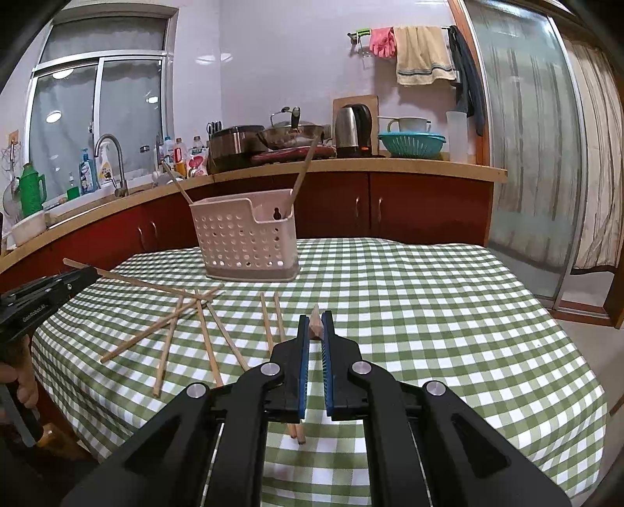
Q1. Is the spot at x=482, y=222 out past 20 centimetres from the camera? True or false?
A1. true

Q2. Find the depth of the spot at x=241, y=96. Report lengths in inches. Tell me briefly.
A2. Looking through the camera, the spot at x=241, y=96 is about 53.6 inches away.

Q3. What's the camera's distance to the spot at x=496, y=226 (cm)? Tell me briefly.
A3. From where the picture was taken, the spot at x=496, y=226 is about 112.8 centimetres away.

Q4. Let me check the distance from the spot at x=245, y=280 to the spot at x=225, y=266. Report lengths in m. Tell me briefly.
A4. The straight-line distance between the spot at x=245, y=280 and the spot at x=225, y=266 is 0.046 metres.

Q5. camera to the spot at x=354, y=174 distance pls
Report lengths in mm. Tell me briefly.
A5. The camera sees the spot at x=354, y=174 at a depth of 687 millimetres.

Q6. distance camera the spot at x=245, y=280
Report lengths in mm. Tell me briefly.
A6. In camera coordinates, the spot at x=245, y=280 has a depth of 411 millimetres.

